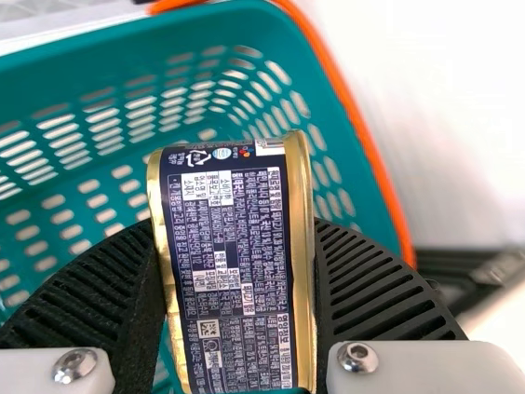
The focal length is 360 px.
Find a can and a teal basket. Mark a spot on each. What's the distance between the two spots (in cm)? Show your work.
Can: at (231, 202), depth ≈ 10.9 cm
Teal basket: at (69, 115), depth ≈ 26.9 cm
Difference in the image plane ≈ 15.5 cm
Depth difference = 26.9 - 10.9 = 16.0 cm
Distance = √(difference in the image plane² + depth difference²) = √(15.5² + 16.0²) = 22.3 cm
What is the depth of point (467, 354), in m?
0.067
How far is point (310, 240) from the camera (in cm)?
11.2
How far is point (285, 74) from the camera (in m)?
0.316
